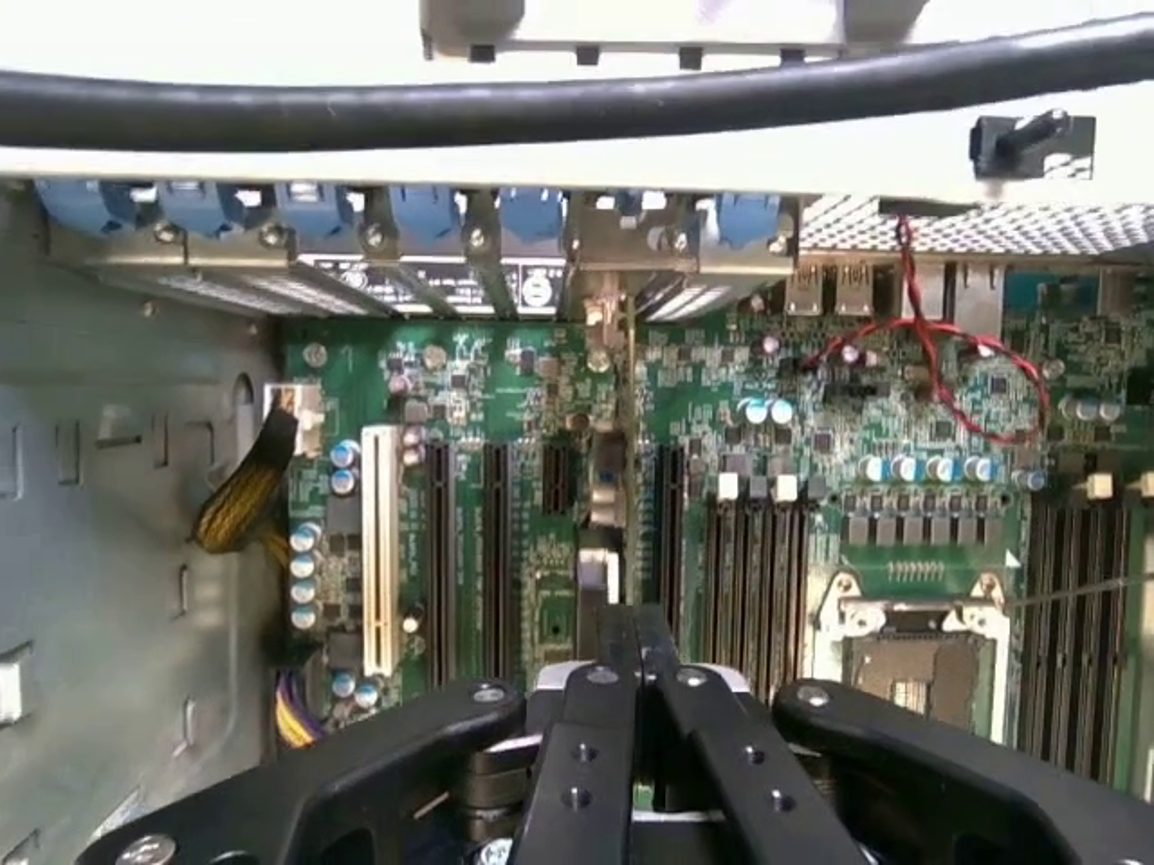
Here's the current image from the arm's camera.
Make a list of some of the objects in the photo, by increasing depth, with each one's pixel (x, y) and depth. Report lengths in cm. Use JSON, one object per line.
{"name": "blue plastic clip", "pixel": [92, 208], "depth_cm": 12.5}
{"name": "blue plastic clip", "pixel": [210, 209], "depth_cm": 12.7}
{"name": "blue plastic clip", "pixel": [314, 211], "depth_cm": 12.8}
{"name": "blue plastic clip", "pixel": [424, 213], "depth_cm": 12.9}
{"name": "blue plastic clip", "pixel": [534, 215], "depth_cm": 13.2}
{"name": "blue plastic clip", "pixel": [743, 220], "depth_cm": 13.4}
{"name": "black memory slot", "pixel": [558, 460], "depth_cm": 24.9}
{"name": "black memory slot", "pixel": [440, 530], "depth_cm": 24.9}
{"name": "black memory slot", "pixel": [671, 460], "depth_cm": 25.0}
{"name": "black memory slot", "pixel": [754, 510], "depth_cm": 25.0}
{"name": "black memory slot", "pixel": [500, 629], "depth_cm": 25.5}
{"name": "black memory slot", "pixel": [743, 519], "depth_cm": 25.6}
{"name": "black memory slot", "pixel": [714, 523], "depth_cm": 25.7}
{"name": "green motherboard", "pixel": [788, 519], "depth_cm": 25.7}
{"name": "black memory slot", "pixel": [729, 527], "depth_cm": 25.8}

